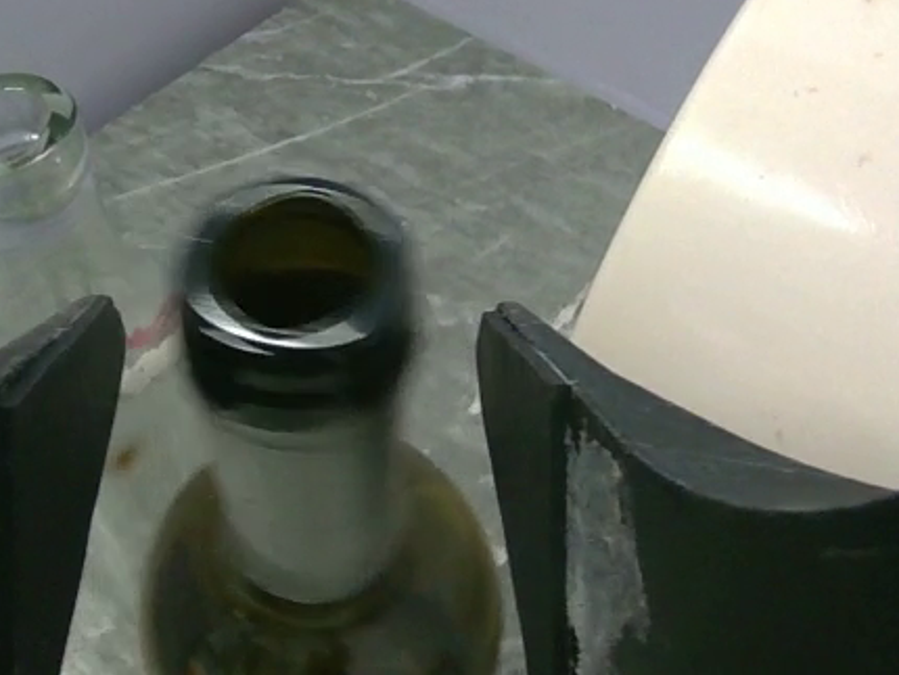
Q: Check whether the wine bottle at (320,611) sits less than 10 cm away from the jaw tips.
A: Yes
